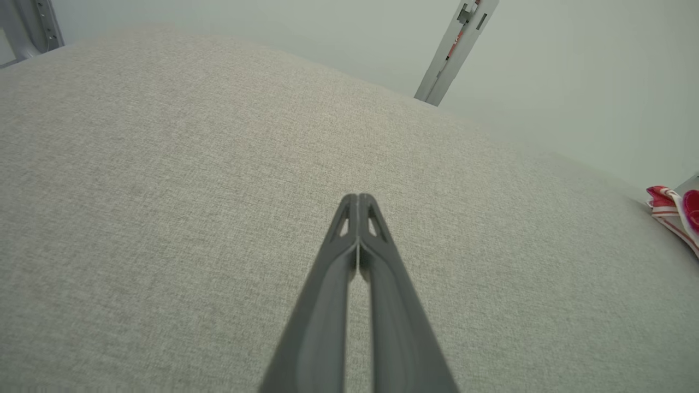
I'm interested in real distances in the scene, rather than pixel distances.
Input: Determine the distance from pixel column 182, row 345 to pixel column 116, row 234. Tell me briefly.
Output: approx 75 millimetres
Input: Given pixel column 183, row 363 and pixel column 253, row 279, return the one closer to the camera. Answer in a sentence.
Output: Pretty sure it's pixel column 183, row 363.
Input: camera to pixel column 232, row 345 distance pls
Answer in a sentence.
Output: It's about 131 millimetres away.
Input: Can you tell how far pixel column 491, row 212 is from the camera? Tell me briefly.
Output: Depth: 258 millimetres.
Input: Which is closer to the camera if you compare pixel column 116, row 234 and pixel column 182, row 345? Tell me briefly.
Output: pixel column 182, row 345
